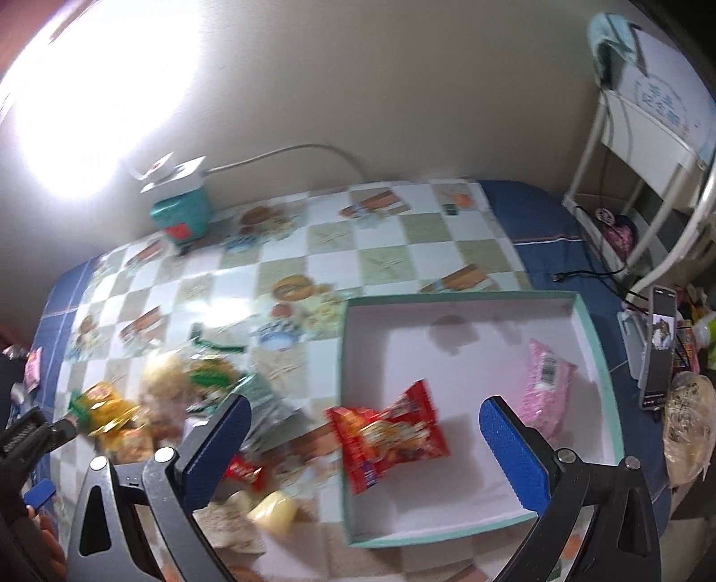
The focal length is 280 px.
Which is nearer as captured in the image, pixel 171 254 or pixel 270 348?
pixel 270 348

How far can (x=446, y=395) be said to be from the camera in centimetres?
25.1

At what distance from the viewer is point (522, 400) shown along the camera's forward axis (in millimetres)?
241

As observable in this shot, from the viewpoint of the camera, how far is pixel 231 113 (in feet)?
0.947

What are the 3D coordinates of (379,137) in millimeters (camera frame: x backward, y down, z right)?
(-369, -282, 26)

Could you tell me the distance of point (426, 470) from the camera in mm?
216

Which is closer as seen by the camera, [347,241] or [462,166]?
[347,241]

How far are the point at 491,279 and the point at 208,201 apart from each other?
18.73 inches

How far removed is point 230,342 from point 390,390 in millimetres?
189

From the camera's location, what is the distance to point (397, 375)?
26.5 cm

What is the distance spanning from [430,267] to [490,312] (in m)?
0.094

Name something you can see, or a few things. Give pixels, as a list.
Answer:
- propped phone [657, 349]

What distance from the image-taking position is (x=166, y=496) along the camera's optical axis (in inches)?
1.78

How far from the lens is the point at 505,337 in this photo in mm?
279

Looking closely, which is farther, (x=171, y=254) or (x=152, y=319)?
(x=171, y=254)

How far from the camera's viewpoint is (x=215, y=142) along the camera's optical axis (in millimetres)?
321

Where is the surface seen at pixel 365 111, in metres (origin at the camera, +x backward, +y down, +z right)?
(-0.330, -0.306, 0.003)

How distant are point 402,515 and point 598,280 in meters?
0.432
